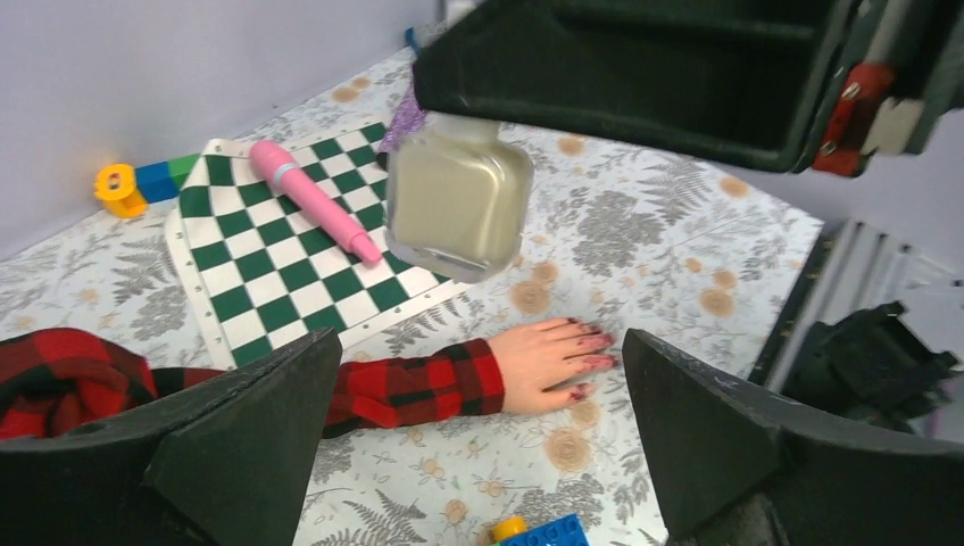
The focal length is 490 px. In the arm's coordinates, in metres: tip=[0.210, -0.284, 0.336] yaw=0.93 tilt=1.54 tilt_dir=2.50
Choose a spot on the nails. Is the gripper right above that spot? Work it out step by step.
Nails: at (593, 332)
Going straight down, the gripper lands at: (477, 339)
Gap right in the image ≈ 0.141 m
Gap up in the image ≈ 0.197 m
Image right, in the arm's axes = (cos(yaw), sin(yaw)) = (cos(0.93), sin(0.93)) = (0.598, 0.802)
Image up, in the arm's axes = (-sin(yaw), cos(yaw)) = (-0.802, 0.598)
Move = gap right * image right + gap up * image up = 0.141 * (0.598, 0.802) + 0.197 * (-0.802, 0.598) = (-0.074, 0.231) m
New position = tip + move = (0.210, -0.284) + (-0.074, 0.231) = (0.136, -0.053) m
Length of the move = sqrt((-0.074)^2 + 0.231^2) = 0.243 m
Lined up (within 0.02 m)? 0.243 >= 0.02, so no
